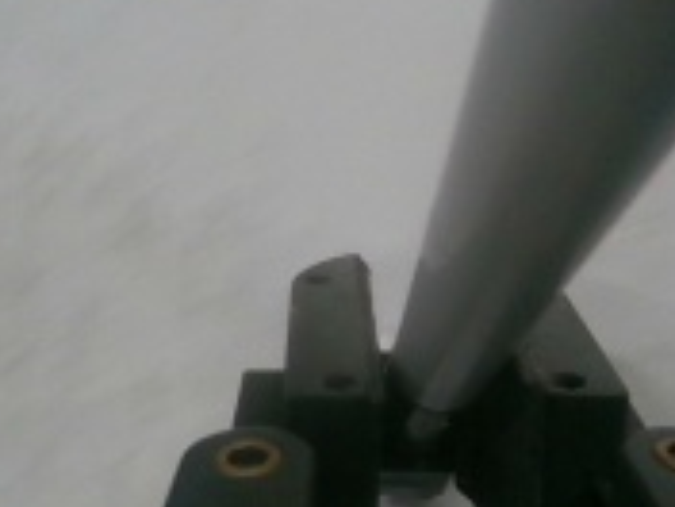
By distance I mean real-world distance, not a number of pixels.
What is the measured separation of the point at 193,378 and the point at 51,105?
82 millimetres

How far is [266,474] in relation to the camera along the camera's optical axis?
2.69 inches

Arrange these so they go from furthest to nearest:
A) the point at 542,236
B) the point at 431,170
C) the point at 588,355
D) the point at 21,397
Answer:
the point at 21,397
the point at 431,170
the point at 588,355
the point at 542,236

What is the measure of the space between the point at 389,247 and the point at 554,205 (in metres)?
0.088

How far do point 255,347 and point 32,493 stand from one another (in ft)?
0.168

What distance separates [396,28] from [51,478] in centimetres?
10.4

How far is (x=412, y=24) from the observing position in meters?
0.154

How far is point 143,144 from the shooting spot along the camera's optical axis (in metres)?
0.173

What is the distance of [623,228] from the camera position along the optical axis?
4.79 inches

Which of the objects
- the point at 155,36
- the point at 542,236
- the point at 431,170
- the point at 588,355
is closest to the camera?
the point at 542,236

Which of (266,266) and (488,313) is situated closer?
(488,313)

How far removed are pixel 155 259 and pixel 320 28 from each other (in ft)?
0.180

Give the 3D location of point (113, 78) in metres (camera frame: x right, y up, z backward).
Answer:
(-0.049, 0.038, -0.185)

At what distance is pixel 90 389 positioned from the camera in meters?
0.155

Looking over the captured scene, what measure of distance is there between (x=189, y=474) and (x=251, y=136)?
0.101 m

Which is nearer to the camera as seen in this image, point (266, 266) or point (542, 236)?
point (542, 236)

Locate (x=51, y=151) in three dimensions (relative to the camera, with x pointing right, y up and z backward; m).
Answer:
(-0.063, 0.022, -0.185)

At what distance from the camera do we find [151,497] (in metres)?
0.140

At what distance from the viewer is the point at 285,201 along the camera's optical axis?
0.151m

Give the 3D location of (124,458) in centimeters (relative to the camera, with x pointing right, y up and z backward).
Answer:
(-3.7, -3.6, -14.5)

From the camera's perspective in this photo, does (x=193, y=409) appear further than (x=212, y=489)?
Yes

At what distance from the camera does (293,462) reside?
70 mm

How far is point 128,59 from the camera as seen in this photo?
18.5 cm
